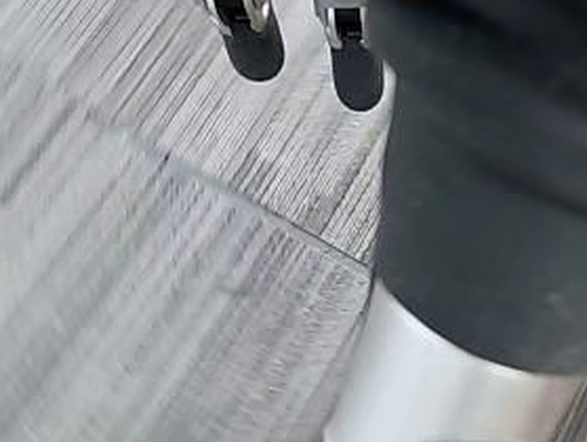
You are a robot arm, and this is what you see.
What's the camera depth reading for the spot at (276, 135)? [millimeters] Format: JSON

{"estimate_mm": 640}

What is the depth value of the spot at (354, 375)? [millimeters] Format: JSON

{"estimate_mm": 89}

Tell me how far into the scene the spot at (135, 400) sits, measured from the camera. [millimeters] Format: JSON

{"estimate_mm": 586}

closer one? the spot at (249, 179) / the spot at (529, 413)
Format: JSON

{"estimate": "spot at (529, 413)"}

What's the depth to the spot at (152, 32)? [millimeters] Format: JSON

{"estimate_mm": 664}

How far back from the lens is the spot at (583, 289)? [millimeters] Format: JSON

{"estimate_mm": 60}

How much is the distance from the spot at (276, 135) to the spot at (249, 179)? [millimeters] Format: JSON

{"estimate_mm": 50}

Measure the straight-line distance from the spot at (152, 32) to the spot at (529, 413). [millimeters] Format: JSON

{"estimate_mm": 643}

